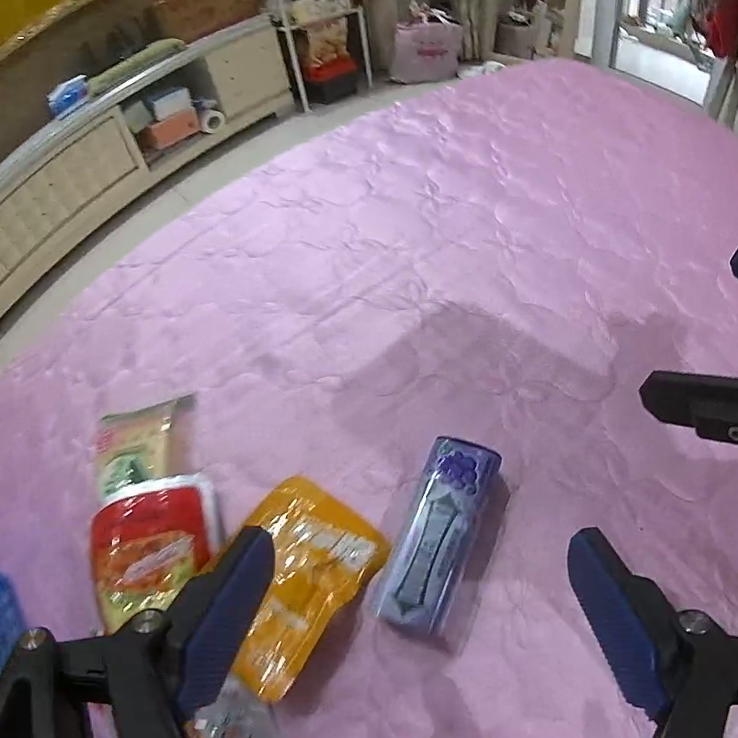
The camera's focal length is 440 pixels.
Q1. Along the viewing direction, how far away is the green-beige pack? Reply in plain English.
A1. Roughly 19.0 cm from the viewpoint.

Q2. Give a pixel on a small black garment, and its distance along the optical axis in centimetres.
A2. I can't spot any small black garment.

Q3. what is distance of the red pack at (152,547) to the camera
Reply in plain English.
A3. Depth: 16.1 cm.

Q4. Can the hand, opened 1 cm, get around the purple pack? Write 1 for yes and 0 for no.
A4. 0

